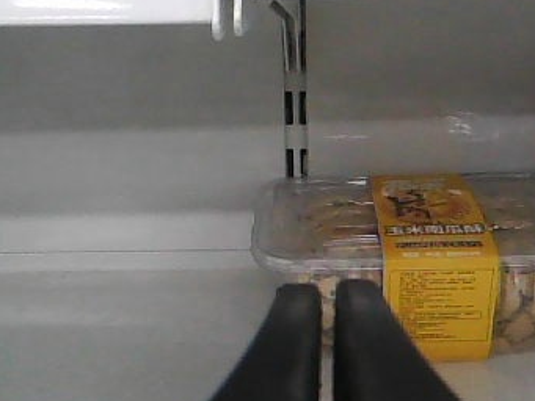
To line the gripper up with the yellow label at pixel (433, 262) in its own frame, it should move 7.4cm right and 17.6cm down.
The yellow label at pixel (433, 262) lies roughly 38.3cm from the fingertips.
